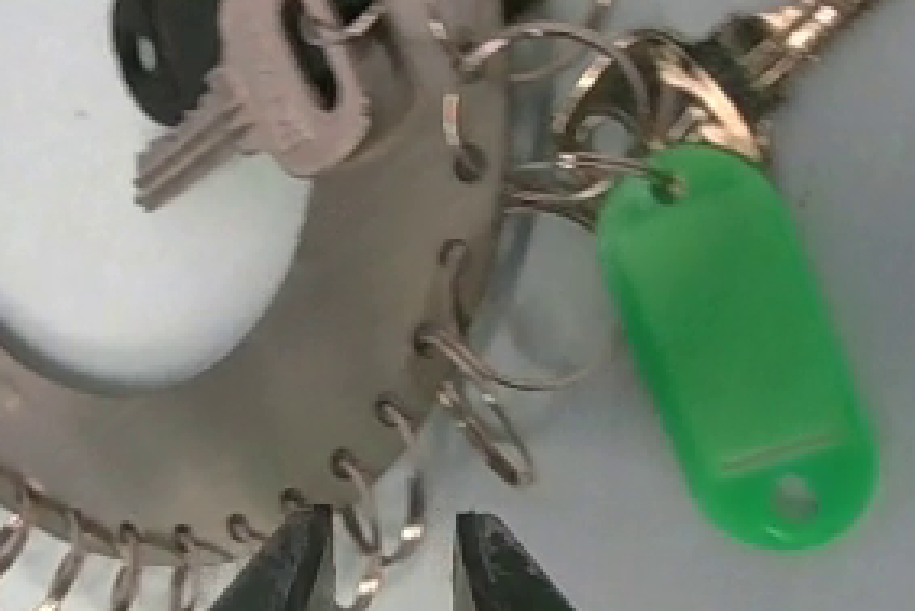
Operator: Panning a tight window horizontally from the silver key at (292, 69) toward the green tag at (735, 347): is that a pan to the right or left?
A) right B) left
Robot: A
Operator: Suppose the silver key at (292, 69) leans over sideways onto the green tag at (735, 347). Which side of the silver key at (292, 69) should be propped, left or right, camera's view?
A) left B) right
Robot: B
